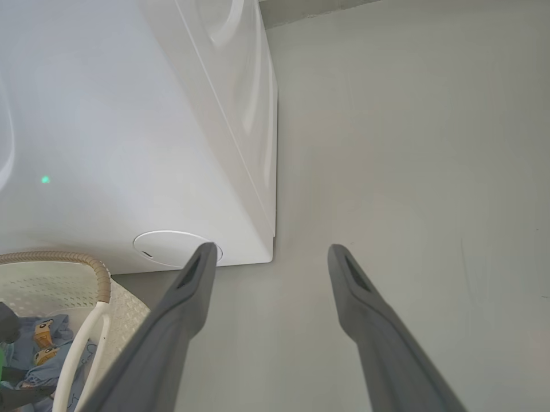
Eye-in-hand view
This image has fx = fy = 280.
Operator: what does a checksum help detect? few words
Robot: errors or corruption in data
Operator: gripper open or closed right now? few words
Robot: it's open
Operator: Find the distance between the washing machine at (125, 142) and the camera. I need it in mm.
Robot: 196 mm.
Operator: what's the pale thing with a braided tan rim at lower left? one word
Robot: basket
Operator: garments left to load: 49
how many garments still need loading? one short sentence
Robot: There are 49 garments left to load.
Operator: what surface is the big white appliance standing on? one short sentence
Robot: It's standing on a smooth grey floor.
